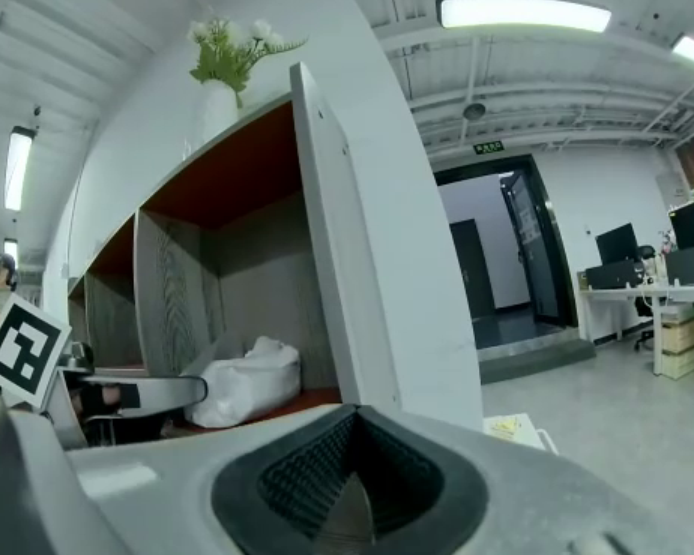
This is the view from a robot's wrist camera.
Operator: how far away is the spot at pixel x=430, y=294 from the camera in this shot
(Unit: m) Digits only.
Robot: 0.232
Operator: What's the range from the camera to the spot at pixel x=259, y=104, in m? Digits only.
Robot: 0.357
Operator: i need the depth for the spot at pixel x=425, y=101
(Unit: m) Digits only.
Robot: 1.765
Operator: How far does the camera sit from the spot at pixel x=511, y=177, in m? Digits only.
Robot: 2.755
Operator: The spot at pixel x=428, y=243 further away than the spot at pixel x=310, y=207? Write 1 for yes and 0 for no.
Robot: 1
Operator: How far apart are the spot at pixel x=310, y=207 and the spot at pixel x=428, y=243 in real space, point to point, in m? Digits only.
Robot: 0.148
Operator: What distance is the spot at pixel x=347, y=414 from the camera at, in m? Digits only.
Robot: 0.092
